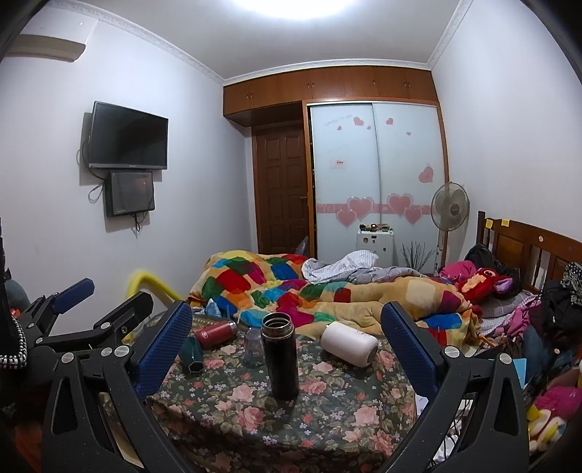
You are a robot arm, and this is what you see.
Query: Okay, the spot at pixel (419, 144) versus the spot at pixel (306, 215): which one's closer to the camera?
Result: spot at pixel (419, 144)
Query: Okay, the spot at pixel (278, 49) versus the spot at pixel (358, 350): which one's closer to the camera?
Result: spot at pixel (358, 350)
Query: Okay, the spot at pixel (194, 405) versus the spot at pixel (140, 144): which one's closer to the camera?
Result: spot at pixel (194, 405)
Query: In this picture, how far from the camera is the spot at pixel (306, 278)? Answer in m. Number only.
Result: 1.29
